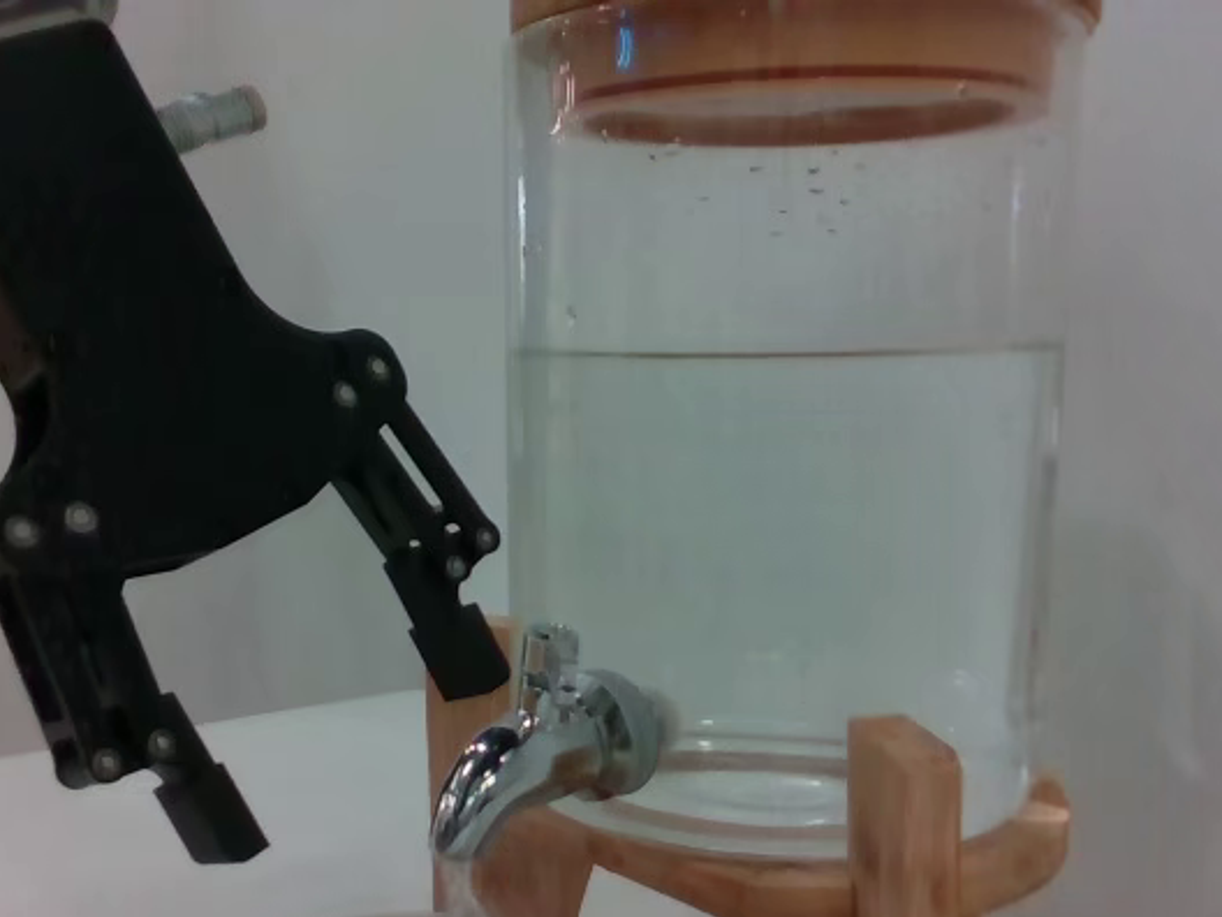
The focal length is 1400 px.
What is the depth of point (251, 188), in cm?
105.7
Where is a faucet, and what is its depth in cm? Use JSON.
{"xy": [584, 735], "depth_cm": 36.7}
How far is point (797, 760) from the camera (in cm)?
36.5
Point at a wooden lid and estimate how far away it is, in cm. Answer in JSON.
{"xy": [651, 70], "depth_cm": 34.5}
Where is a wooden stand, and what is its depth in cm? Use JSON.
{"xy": [894, 913], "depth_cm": 33.4}
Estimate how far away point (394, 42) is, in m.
0.871
